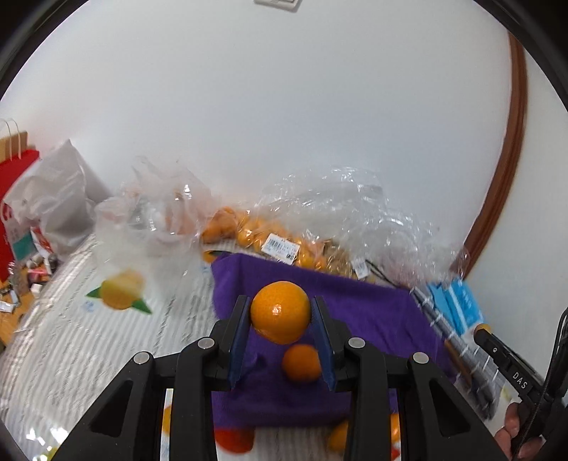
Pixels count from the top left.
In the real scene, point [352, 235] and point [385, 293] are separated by 13.6 cm, point to point.
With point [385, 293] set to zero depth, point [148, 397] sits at -30.3 cm.
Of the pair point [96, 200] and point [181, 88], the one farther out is point [96, 200].
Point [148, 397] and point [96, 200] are 56.6 cm apart.
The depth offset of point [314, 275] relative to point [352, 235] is -10.2 cm.
